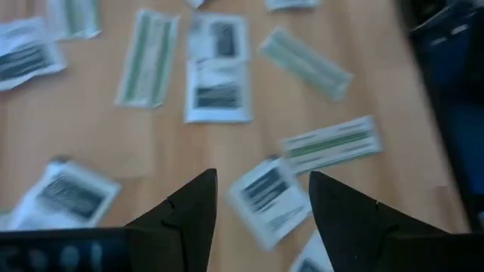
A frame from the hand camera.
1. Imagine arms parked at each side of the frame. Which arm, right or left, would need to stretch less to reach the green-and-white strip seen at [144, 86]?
left
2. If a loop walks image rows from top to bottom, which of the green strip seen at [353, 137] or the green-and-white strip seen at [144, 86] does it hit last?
the green strip
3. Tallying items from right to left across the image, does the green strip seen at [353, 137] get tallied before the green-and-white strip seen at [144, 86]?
yes
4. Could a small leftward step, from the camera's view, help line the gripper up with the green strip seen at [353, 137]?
no
